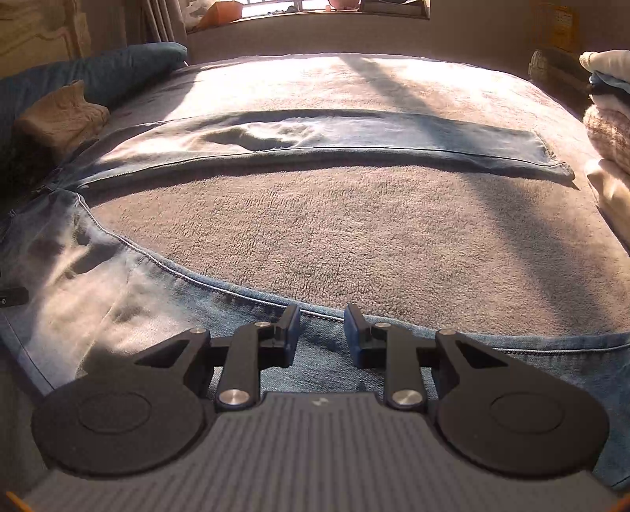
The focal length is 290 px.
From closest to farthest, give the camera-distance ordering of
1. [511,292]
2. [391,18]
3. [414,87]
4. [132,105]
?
[511,292] < [414,87] < [132,105] < [391,18]

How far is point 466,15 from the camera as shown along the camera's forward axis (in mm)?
958

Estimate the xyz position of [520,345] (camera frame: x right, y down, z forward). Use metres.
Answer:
(0.129, 0.063, 0.152)

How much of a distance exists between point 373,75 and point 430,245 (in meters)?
0.463

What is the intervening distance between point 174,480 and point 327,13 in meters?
1.655

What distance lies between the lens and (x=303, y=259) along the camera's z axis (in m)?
0.220

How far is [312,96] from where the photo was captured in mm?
428

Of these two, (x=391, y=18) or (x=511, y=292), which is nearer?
(x=511, y=292)

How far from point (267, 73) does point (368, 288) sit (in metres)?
0.598

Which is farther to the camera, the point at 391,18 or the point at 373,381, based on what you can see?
the point at 391,18

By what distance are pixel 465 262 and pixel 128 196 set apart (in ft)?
1.128

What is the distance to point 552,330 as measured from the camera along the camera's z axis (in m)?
0.159

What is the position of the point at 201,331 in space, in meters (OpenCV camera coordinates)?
(-0.040, 0.027, 0.088)

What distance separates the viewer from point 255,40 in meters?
1.267

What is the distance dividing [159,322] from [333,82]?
490 millimetres

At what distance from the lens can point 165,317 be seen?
17.8 centimetres

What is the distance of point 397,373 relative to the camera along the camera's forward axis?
67 millimetres

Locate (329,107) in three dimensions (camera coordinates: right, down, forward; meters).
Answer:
(0.011, -0.203, 0.389)

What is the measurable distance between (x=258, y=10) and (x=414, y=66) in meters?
1.756

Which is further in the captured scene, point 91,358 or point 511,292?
point 511,292

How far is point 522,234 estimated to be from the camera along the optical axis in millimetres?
220

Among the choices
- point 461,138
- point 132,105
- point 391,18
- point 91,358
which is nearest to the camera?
point 91,358

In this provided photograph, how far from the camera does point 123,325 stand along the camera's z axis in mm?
169
